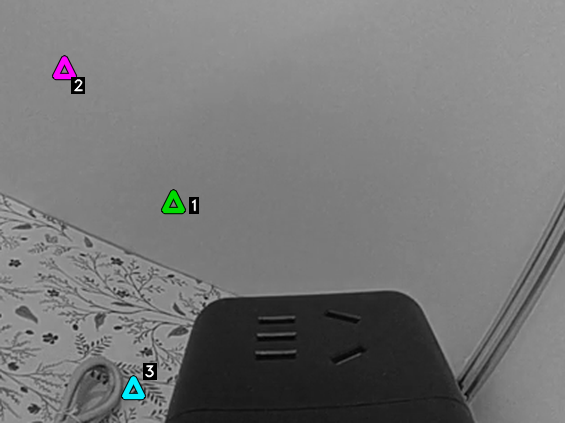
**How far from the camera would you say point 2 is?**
590 millimeters

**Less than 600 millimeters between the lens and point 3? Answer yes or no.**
yes

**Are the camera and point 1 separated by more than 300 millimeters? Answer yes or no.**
yes

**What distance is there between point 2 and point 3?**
434 millimeters

